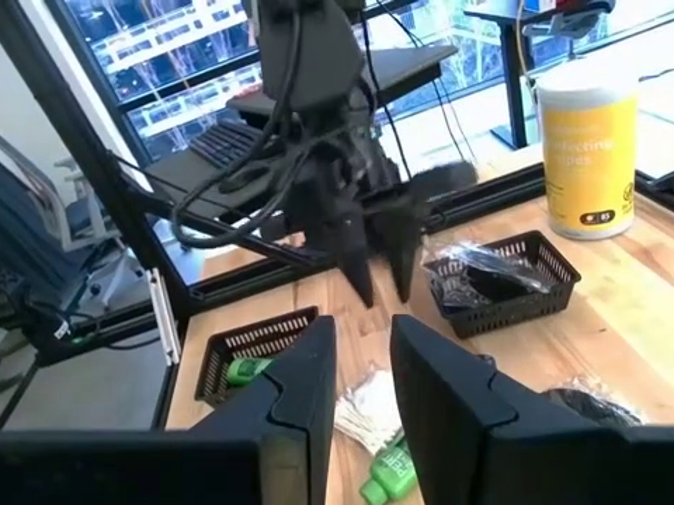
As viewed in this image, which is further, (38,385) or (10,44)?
(38,385)

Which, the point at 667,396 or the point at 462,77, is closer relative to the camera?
the point at 667,396

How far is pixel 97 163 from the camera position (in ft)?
2.035

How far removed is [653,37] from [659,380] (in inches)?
161.00

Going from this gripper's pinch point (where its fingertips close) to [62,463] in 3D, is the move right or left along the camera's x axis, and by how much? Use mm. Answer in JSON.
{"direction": "left", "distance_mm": 29}

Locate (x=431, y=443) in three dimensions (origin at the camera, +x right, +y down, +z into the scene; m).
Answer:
(0.016, 0.033, 0.078)

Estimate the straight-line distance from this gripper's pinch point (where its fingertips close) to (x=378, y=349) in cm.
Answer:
47.7

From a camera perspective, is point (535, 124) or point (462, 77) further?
point (462, 77)

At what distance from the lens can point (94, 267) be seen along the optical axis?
316.1 cm

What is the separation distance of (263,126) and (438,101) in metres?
2.693

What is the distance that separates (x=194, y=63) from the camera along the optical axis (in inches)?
133.56

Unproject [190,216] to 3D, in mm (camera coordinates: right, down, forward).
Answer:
(-222, -54, 681)

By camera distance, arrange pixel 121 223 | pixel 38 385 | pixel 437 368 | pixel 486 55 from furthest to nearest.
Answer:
1. pixel 486 55
2. pixel 38 385
3. pixel 121 223
4. pixel 437 368

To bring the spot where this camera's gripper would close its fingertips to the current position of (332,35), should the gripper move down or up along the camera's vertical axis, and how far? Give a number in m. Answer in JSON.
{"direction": "up", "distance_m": 0.150}

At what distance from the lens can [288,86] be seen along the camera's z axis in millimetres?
280

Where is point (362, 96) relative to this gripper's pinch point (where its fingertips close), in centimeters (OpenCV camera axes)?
(1.1, -13.5, 22.9)

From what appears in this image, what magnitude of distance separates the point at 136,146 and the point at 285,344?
348.2cm

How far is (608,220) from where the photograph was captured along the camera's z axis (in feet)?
1.955

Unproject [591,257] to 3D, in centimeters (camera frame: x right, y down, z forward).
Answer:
(32.9, 0.6, 59.3)

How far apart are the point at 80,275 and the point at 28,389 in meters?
0.951

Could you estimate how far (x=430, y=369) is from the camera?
0.077 m

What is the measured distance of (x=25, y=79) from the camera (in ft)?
1.814

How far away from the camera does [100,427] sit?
188.3cm

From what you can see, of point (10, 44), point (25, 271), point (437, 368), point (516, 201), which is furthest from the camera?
point (25, 271)

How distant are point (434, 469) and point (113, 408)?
2.223 m

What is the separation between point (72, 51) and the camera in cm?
319.3

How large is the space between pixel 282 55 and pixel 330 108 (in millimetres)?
53
